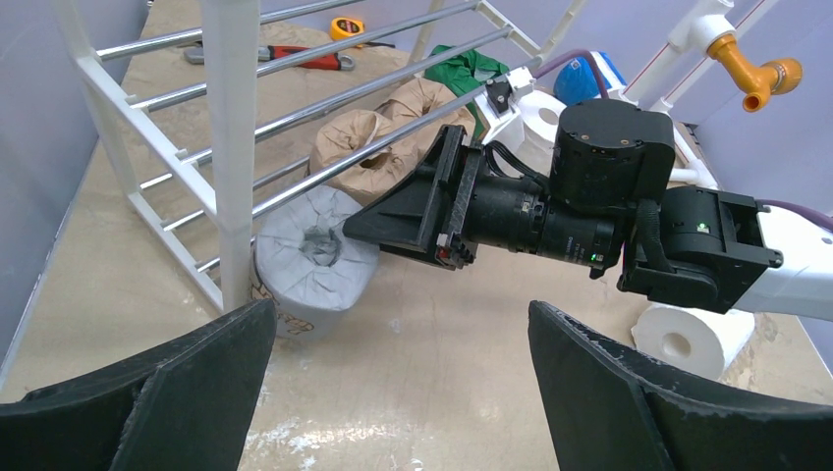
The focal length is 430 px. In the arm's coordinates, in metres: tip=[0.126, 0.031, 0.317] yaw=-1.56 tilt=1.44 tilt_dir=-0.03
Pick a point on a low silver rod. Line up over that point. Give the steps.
Low silver rod: pixel (192, 92)
Spot straight below the gripper: (305, 440)
Gap right in the image: about -0.136 m
Gap up in the image: about 0.203 m
Image right, in the arm's axes = (cos(yaw), sin(yaw)) = (cos(-1.56), sin(-1.56)) = (0.011, -1.000)
Image up, in the arm's axes = (-sin(yaw), cos(yaw)) = (1.000, 0.011)
Move = gap right * image right + gap up * image up = -0.136 * (0.011, -1.000) + 0.203 * (1.000, 0.011) = (0.202, 0.138) m
Target = tip + move = (0.126, 0.031) + (0.202, 0.138) = (0.328, 0.169) m
Distance to move = sqrt(0.202^2 + 0.138^2) = 0.245 m
Lined up already (within 0.02 m)? 0.245 >= 0.02, so no
